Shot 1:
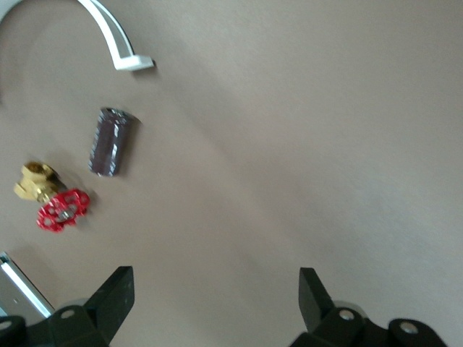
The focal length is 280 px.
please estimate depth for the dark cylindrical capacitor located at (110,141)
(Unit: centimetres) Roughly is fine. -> 26
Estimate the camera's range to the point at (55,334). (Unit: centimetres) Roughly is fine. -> 9
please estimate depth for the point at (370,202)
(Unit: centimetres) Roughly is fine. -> 27
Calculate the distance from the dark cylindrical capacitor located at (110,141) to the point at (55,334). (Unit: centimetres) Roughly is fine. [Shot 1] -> 20
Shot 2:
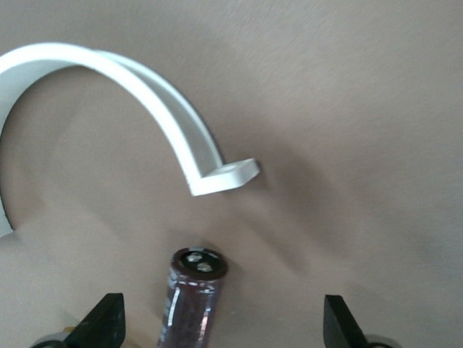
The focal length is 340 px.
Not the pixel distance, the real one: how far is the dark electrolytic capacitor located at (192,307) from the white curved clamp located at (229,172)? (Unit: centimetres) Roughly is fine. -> 7
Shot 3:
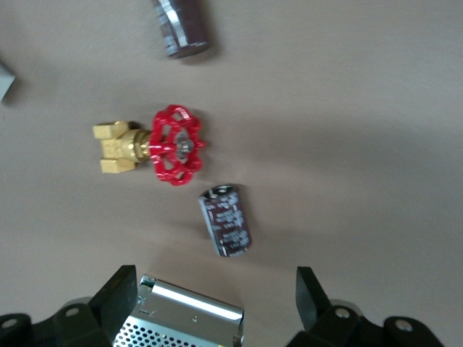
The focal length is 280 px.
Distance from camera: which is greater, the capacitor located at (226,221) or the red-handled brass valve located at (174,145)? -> capacitor
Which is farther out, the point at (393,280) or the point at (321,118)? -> point at (393,280)
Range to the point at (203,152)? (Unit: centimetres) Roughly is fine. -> 21
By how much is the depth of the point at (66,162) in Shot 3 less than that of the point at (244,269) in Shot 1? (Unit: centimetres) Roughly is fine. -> 9
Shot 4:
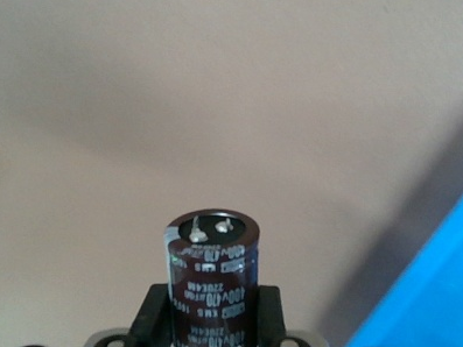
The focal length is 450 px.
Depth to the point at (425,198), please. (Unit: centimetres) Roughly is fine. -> 28
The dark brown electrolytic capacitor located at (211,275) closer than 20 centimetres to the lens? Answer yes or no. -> yes
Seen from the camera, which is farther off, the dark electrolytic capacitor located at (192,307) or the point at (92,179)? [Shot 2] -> point at (92,179)
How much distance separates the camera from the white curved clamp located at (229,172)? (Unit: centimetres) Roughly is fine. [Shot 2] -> 15
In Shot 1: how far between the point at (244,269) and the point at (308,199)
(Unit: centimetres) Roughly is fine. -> 10
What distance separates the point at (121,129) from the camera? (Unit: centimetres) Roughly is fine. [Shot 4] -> 30
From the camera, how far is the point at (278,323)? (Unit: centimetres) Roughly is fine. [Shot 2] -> 18
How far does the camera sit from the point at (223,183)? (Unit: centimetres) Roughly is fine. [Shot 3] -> 22
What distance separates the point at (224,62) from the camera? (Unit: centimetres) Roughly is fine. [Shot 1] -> 26
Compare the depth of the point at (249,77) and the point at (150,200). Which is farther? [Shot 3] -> point at (150,200)
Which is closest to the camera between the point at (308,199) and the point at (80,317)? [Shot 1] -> point at (80,317)
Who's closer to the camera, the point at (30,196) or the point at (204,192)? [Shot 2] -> point at (204,192)
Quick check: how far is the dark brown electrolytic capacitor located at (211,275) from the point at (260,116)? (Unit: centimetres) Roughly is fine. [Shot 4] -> 16
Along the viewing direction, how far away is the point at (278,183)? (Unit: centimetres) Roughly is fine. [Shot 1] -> 28
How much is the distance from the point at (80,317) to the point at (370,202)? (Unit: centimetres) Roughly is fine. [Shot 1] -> 26
